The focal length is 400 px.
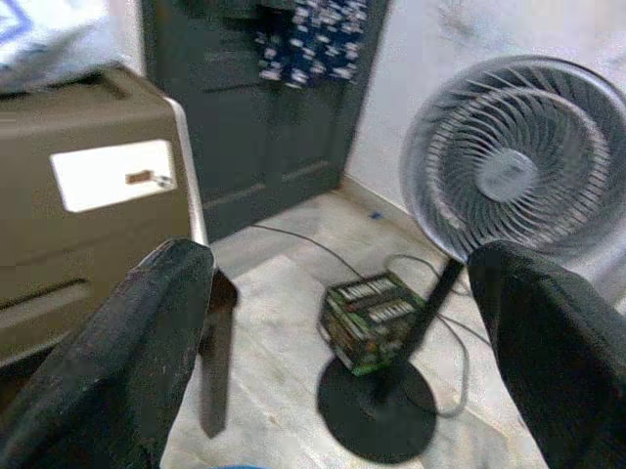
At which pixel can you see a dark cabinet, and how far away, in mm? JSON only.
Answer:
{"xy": [273, 98], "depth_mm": 1125}

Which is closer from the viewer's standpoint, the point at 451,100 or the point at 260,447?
the point at 451,100

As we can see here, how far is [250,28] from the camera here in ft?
3.135

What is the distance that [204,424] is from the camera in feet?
2.665

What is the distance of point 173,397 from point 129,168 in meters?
0.333

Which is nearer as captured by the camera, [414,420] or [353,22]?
[414,420]

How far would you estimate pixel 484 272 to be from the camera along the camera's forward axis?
9.4cm

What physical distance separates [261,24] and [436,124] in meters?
0.648

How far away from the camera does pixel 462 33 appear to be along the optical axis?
45.45 inches

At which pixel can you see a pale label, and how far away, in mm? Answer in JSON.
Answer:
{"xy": [112, 175], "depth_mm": 359}

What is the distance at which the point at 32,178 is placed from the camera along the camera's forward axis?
0.318 metres

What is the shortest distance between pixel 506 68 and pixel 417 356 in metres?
0.788

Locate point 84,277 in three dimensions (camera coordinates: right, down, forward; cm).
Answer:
(-21.2, 4.3, 37.1)

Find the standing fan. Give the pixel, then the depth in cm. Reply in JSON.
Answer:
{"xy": [508, 175], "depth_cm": 46.0}

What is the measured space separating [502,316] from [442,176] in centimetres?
45.9

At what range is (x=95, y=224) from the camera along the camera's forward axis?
360 mm

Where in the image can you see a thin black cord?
(330, 251)

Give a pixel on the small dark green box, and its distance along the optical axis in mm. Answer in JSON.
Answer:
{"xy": [371, 319], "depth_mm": 936}

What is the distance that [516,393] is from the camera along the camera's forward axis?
3.17 inches

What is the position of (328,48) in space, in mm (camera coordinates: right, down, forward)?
(44, -495, 1073)

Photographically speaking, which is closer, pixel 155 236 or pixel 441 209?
pixel 155 236

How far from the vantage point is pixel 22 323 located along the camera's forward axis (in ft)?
1.126
